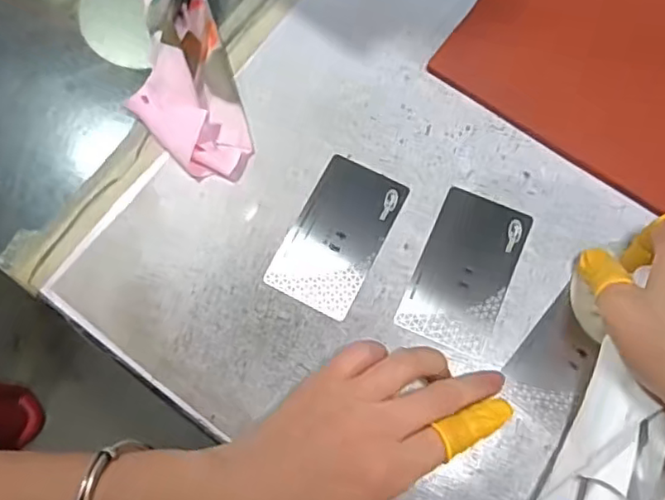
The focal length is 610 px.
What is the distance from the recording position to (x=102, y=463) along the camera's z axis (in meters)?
0.28

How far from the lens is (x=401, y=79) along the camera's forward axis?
1.240 ft

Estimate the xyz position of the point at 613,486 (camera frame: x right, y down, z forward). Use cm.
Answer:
(12.8, 10.8, 27.9)

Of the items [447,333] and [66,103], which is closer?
[447,333]

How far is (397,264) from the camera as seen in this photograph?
0.34 meters

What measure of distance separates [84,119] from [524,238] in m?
0.28

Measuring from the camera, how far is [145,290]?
0.34 metres

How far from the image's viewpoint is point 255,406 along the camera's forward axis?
0.32 meters

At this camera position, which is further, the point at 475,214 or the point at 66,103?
the point at 66,103

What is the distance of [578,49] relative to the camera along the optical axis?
37.9 centimetres

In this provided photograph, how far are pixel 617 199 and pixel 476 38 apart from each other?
0.13 meters

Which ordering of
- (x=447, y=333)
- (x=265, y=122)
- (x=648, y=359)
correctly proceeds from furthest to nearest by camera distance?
1. (x=265, y=122)
2. (x=447, y=333)
3. (x=648, y=359)

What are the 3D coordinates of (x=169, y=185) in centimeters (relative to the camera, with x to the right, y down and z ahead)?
(-9.7, -3.8, 36.4)

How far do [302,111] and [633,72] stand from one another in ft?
0.67

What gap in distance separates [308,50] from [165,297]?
0.18m

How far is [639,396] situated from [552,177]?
132 millimetres

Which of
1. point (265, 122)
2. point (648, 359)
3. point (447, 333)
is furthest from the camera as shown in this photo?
point (265, 122)

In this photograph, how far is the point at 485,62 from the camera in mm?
383

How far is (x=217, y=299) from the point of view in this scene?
1.121 feet

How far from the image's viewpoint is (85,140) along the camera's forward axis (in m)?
0.37

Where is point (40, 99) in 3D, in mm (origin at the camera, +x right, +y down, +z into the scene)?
(-185, -95, 388)

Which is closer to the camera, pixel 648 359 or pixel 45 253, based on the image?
pixel 648 359

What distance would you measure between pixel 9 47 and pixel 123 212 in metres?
0.15
